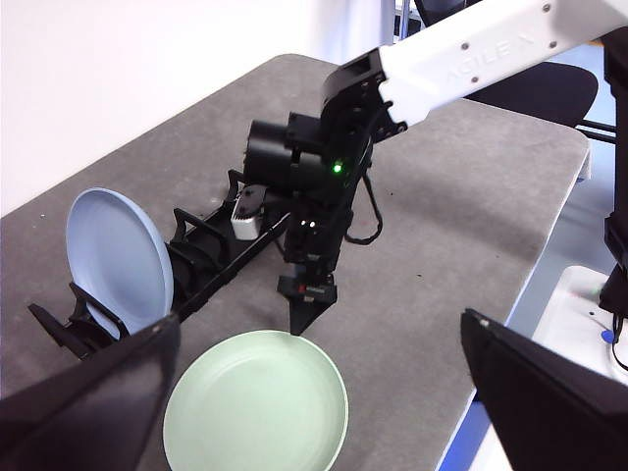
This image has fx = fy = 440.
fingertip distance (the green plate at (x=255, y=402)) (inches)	16.8
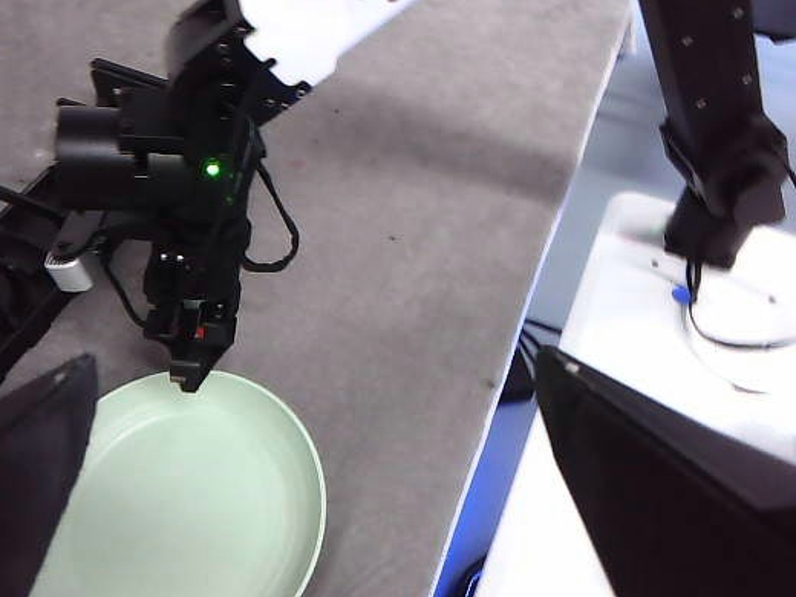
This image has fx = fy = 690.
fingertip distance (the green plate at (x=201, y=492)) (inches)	15.6
